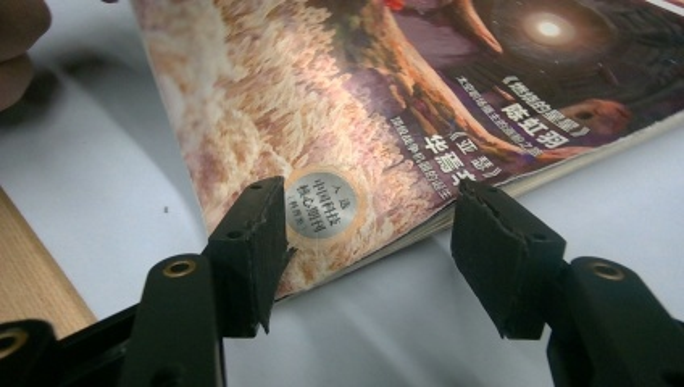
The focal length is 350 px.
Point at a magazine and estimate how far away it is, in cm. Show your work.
Pixel: (383, 100)
Endpoints: (181, 148), (621, 148)
Apparent span = 621 - 181 = 440 px
Real span ≈ 17.0 cm
Depth = focal length · real span / apparent span = 350 · 17.0 / 440 = 13.5 cm
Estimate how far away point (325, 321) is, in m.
0.11
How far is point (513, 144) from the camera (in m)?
0.13
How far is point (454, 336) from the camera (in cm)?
10.4
